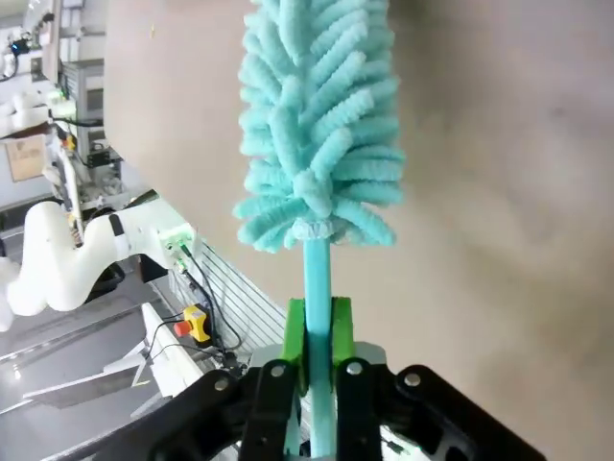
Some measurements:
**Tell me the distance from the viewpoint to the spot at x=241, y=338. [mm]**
Around 804 millimetres.

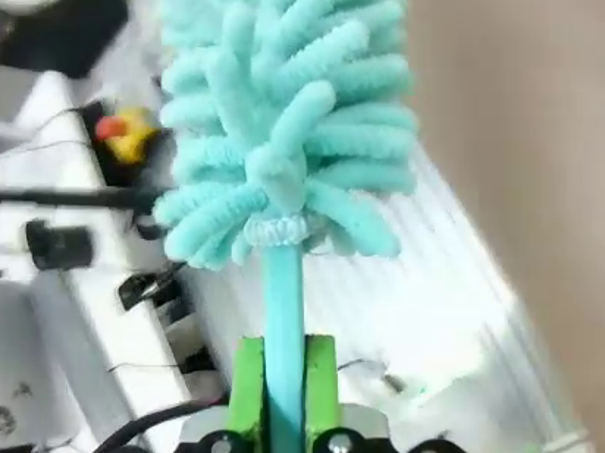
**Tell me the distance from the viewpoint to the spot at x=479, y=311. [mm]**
Around 606 millimetres.

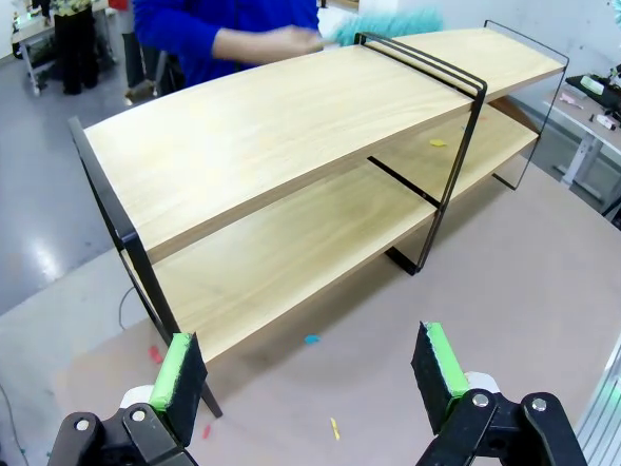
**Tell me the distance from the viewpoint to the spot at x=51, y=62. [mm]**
Around 3072 millimetres.

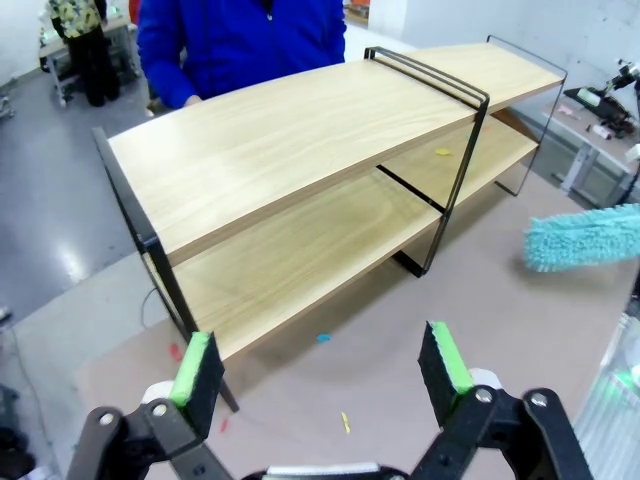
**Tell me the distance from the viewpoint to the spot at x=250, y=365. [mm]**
Around 527 millimetres.

